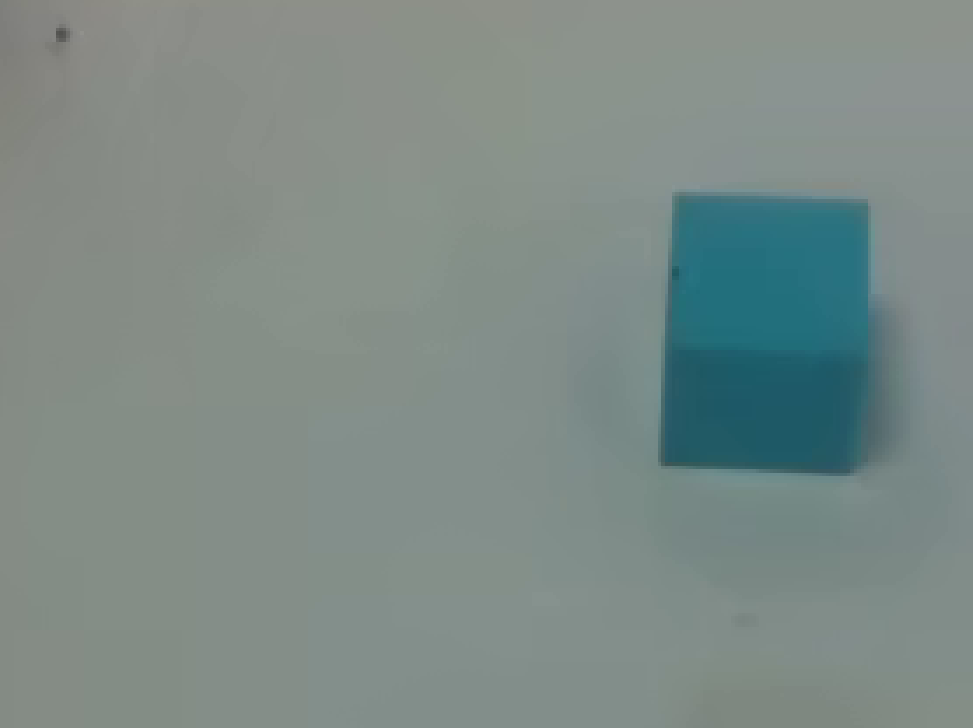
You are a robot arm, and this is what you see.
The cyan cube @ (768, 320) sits 41.6 cm from the camera.
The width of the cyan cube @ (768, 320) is 3.9 cm.
